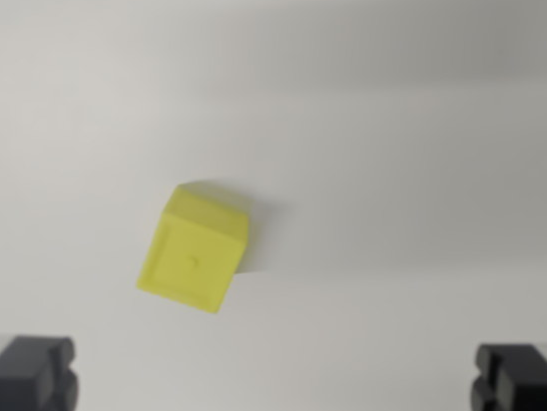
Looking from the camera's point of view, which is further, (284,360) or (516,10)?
(284,360)

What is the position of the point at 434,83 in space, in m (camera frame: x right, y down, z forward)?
(0.106, -0.080, 0.338)

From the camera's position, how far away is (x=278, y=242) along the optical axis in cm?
36.7

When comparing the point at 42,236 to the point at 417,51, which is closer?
the point at 417,51

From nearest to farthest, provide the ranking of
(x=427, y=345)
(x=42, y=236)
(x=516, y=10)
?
(x=516, y=10) < (x=42, y=236) < (x=427, y=345)

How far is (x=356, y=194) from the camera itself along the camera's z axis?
0.358 meters

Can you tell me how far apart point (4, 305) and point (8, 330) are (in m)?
0.021

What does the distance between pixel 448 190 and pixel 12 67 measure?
301mm

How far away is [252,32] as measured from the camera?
32.7 cm

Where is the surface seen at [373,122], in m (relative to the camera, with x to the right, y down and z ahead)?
(0.067, -0.056, 0.344)

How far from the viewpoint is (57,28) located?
1.064ft

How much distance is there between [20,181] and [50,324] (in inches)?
4.30

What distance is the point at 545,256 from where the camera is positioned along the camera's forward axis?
1.226 ft

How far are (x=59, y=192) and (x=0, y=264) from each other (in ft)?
0.234

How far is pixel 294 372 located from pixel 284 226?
12.3 cm

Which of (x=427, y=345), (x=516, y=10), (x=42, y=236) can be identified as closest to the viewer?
(x=516, y=10)

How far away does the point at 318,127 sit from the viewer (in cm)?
34.4

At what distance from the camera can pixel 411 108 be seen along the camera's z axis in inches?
13.47

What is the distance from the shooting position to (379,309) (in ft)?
1.260

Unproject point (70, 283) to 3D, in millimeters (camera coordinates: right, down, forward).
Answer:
(-148, 57, 372)

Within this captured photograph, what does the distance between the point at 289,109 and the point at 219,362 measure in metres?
0.201

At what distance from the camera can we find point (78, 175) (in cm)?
35.0
